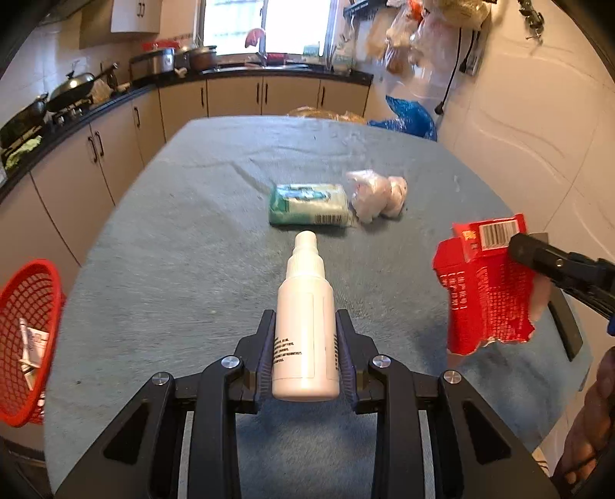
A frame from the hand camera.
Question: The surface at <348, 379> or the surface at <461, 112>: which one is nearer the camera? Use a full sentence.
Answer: Between the surface at <348, 379> and the surface at <461, 112>, the one closer to the camera is the surface at <348, 379>.

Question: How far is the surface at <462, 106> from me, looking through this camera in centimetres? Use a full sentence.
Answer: Judging by eye, the surface at <462, 106> is 55.9 cm from the camera.

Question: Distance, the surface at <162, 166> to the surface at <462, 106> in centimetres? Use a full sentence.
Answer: The vector from the surface at <162, 166> to the surface at <462, 106> has a length of 88.6 cm.

